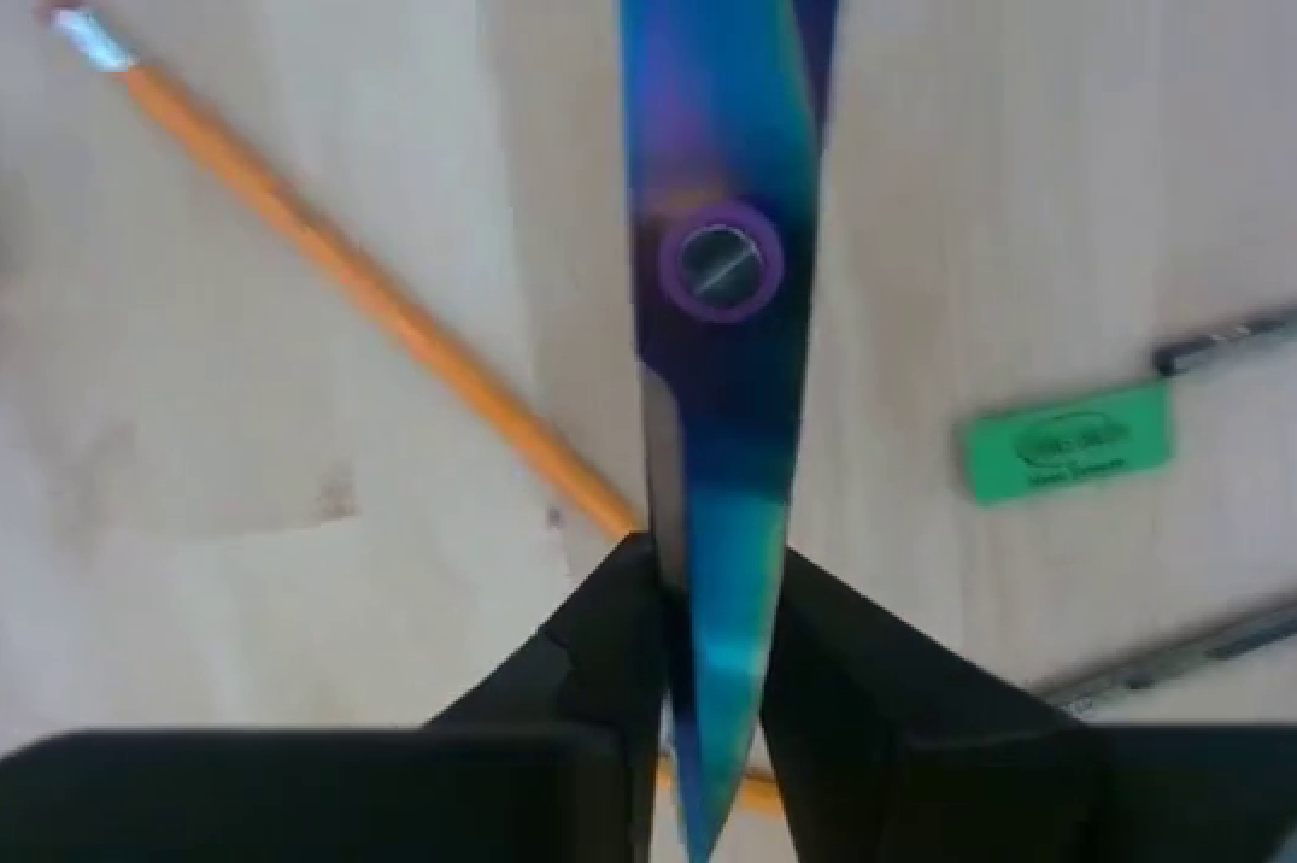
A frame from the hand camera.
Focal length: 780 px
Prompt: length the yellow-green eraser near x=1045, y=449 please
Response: 1.9 in

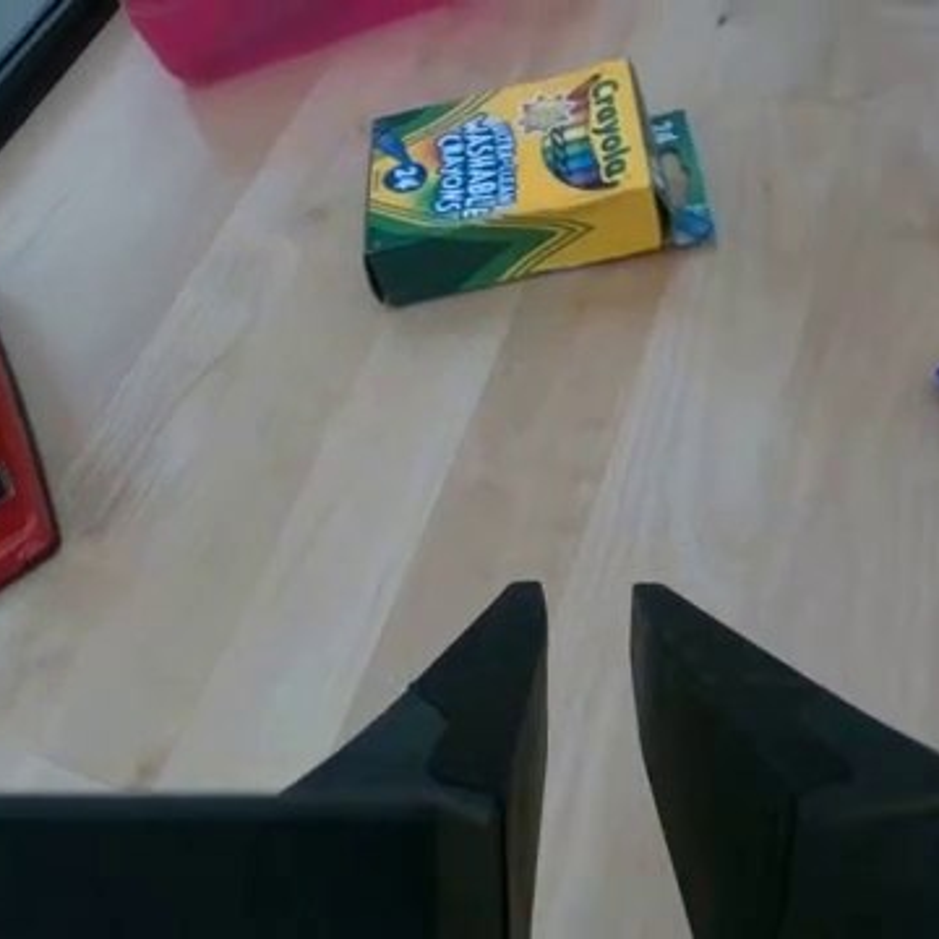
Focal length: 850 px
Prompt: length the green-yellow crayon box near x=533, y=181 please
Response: 4.7 in

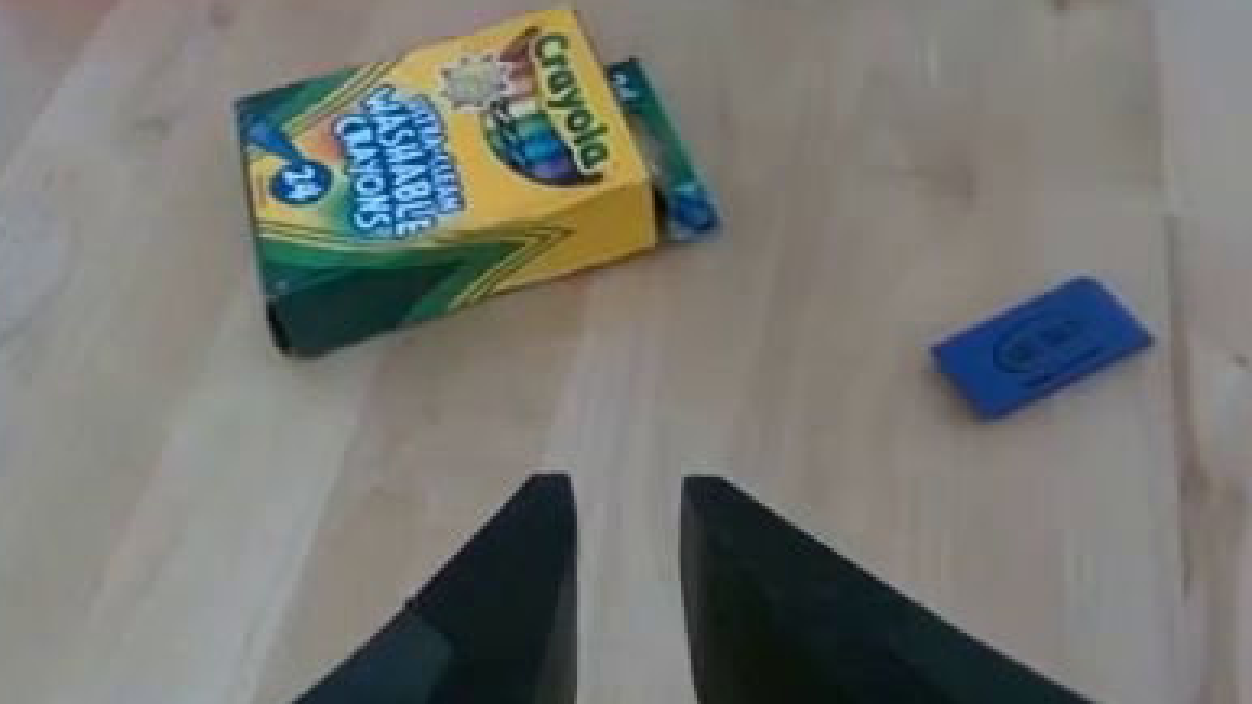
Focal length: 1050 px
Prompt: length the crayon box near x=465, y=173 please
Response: 4.7 in

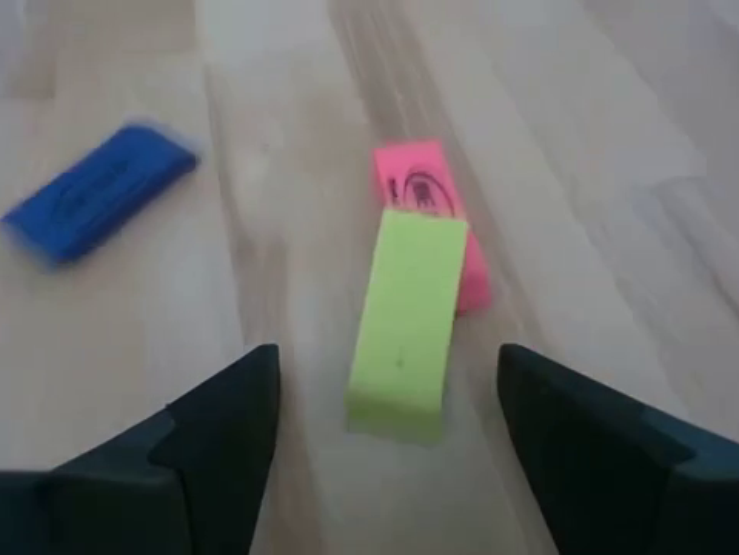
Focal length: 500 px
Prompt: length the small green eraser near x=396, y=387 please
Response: 1.9 in

